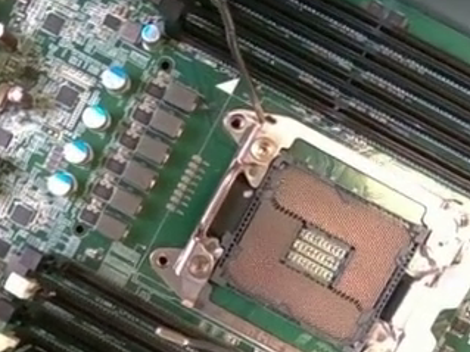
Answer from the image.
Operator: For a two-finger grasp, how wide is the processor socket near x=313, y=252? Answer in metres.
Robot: Roughly 0.060 metres.
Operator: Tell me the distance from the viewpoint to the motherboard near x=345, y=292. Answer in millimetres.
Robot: Roughly 207 millimetres.
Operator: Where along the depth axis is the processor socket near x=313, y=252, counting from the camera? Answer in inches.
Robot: Roughly 8.2 inches.
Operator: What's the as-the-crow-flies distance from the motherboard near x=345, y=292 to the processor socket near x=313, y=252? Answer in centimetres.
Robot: Roughly 1.8 centimetres.
